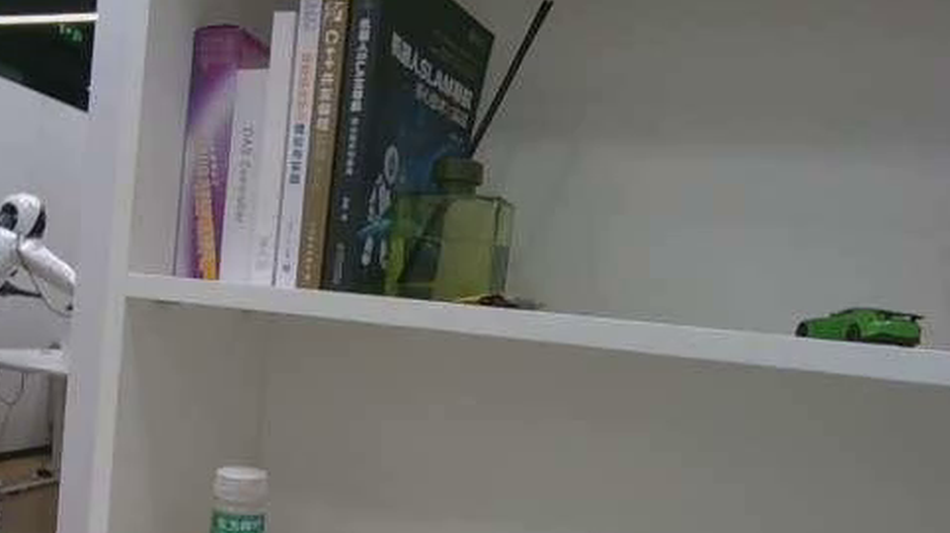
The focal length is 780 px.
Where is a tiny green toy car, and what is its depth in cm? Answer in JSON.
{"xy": [860, 324], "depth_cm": 47.2}
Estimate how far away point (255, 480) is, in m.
0.587
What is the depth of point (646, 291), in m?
0.681
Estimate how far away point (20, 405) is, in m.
4.489
